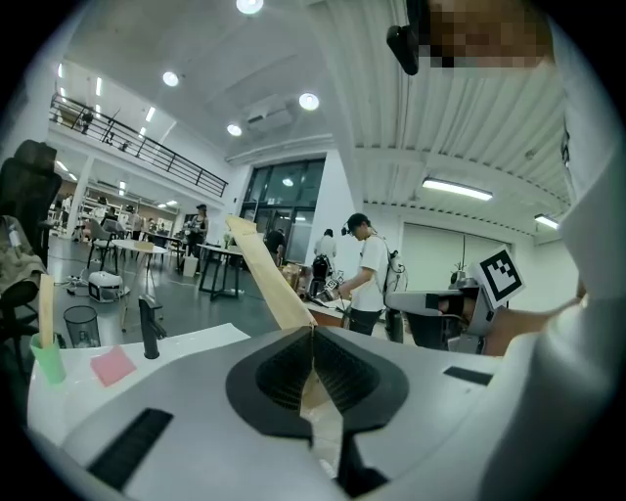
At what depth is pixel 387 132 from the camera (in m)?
1.548

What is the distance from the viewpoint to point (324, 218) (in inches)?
162.26

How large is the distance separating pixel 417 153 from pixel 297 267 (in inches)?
133.12

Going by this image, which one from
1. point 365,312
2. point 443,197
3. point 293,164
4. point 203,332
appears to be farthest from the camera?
point 293,164

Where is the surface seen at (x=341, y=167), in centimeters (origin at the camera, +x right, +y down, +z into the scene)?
(90.8, -262.0, 420.4)

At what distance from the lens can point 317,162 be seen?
4.998 m

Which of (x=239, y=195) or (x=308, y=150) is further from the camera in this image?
(x=239, y=195)

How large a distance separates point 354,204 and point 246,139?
5.210m

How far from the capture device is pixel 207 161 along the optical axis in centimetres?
498.2

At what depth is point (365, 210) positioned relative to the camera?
12.589ft

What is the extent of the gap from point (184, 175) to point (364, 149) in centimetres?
634.0

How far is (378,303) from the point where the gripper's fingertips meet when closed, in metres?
1.129

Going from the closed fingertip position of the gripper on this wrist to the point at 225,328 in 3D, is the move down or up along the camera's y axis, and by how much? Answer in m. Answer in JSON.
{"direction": "down", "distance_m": 0.291}

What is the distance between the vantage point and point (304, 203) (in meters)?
4.727

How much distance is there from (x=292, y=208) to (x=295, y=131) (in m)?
2.878

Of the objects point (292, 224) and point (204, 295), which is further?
point (292, 224)

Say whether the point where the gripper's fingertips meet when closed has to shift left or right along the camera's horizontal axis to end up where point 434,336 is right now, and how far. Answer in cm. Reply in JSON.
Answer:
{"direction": "right", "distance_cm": 16.7}

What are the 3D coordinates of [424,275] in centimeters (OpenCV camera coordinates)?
(287.2, 60.5, 323.9)

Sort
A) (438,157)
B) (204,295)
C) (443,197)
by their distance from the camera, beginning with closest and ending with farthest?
(438,157), (204,295), (443,197)

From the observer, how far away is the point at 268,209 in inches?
209.93

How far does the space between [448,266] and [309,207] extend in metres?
4.371

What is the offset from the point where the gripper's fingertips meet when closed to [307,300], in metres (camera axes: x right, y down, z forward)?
(-0.053, 0.386, 1.175)

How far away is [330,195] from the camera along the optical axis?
417.9 centimetres

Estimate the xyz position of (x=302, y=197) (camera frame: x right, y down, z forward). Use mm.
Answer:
(-343, -1898, 4943)

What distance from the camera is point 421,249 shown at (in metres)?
3.349

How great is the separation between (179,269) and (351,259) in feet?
13.841

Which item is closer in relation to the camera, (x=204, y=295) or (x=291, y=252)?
(x=204, y=295)
